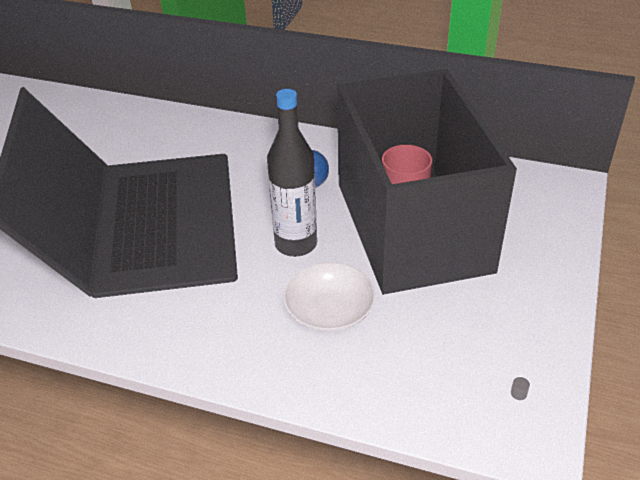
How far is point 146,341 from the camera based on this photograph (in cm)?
117.6

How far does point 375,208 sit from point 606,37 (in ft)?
7.767

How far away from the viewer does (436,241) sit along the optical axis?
1.181 meters

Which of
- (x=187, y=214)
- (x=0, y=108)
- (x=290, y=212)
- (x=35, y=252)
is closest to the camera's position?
(x=35, y=252)

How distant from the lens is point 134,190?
4.707 feet

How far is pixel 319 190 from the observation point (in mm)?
1441

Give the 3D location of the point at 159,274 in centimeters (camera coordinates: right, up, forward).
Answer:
(-26.9, -5.8, 126.8)

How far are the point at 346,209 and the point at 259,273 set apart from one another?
0.730ft

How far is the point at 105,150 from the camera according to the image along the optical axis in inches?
61.25

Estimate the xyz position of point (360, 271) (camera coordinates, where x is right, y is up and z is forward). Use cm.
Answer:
(6.6, -5.1, 122.9)

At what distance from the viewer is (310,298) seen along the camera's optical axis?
4.032 ft

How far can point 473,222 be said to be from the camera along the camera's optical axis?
1.172 metres

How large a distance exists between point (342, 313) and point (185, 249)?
307 millimetres

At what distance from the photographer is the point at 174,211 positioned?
4.547ft

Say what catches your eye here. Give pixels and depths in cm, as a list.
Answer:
- laptop (114,211): 139.2 cm

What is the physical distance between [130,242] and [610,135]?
94.7 centimetres

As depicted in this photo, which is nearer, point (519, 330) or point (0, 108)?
point (519, 330)

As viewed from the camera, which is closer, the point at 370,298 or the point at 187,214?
the point at 370,298
